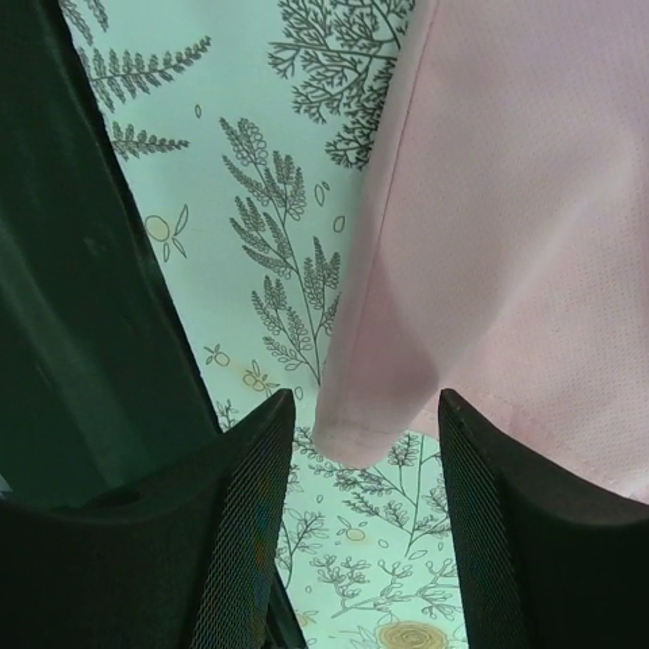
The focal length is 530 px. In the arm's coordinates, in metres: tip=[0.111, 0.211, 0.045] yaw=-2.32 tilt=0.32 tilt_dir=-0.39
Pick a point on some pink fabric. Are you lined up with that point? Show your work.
Pink fabric: pixel (578, 256)
Where the gripper would land: (374, 349)
Error right in the image ≈ 0.058 m
Error up in the image ≈ 0.032 m
Image right, in the arm's axes = (cos(yaw), sin(yaw)) = (cos(-2.32), sin(-2.32)) = (-0.681, -0.732)
Image up, in the arm's axes = (-sin(yaw), cos(yaw)) = (0.732, -0.681)
Move = error right × image right + error up × image up = 0.058 × (-0.681, -0.732) + 0.032 × (0.732, -0.681) = (-0.016, -0.064) m
Goal = tip + move = (0.111, 0.211) + (-0.016, -0.064) = (0.095, 0.147) m
Distance to move = √((-0.016)² + (-0.064)²) = 0.066 m
Lined up (within 0.02 m)? 0.066 ≥ 0.02, so no
